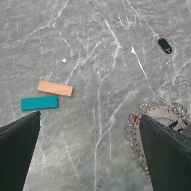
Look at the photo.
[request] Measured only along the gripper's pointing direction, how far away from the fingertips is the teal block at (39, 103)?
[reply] Approx. 5.4in.
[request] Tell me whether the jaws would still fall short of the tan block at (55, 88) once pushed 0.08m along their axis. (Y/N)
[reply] Y.
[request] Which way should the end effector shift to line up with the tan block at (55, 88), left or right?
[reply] Left.
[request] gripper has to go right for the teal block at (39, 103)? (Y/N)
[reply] N.
